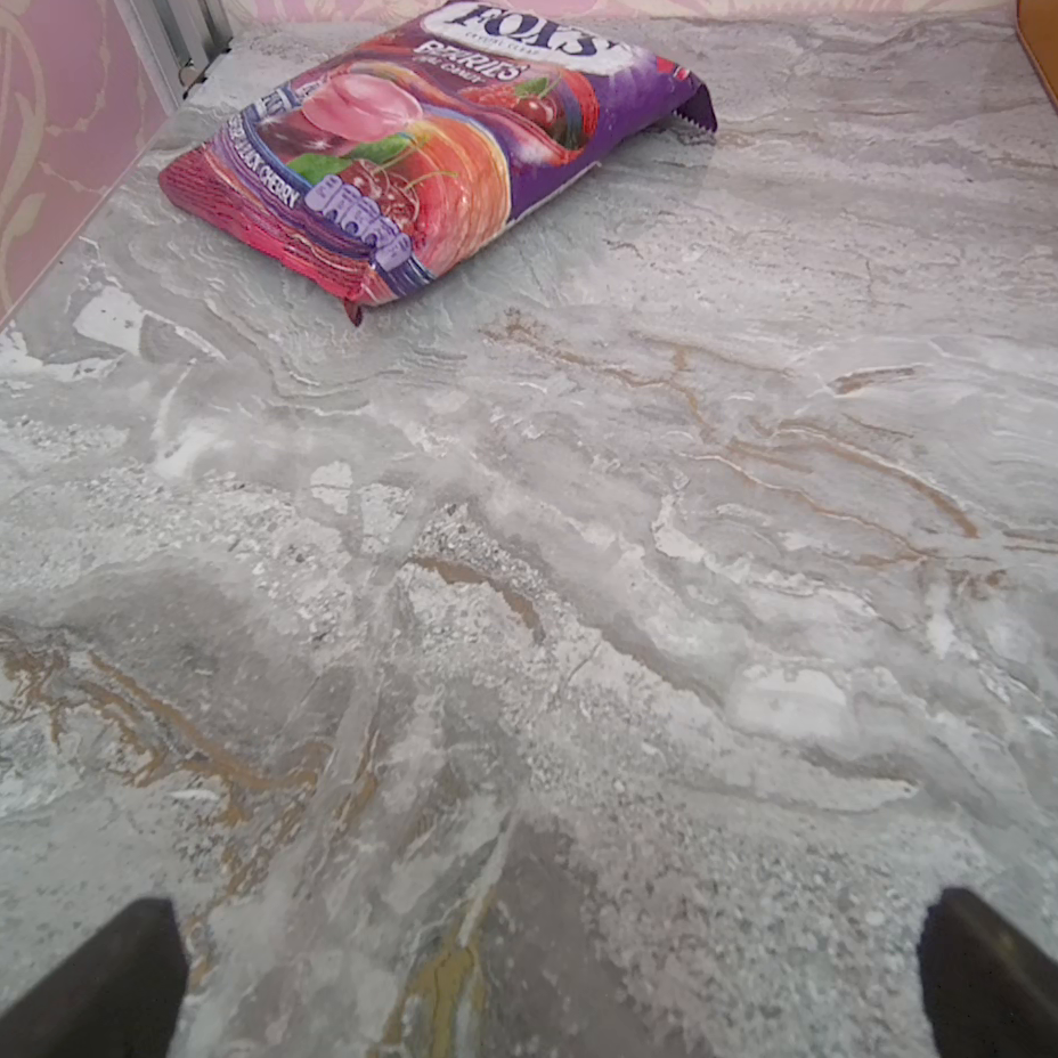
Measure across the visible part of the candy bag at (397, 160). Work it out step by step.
Real span ≈ 14.1 cm
Endpoints: (247, 243), (617, 41)
Span in the image = √((617 - 247)² + (243 - 41)²) = 422 px
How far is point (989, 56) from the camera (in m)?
0.301
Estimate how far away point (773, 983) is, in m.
0.131
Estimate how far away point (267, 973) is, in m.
0.138
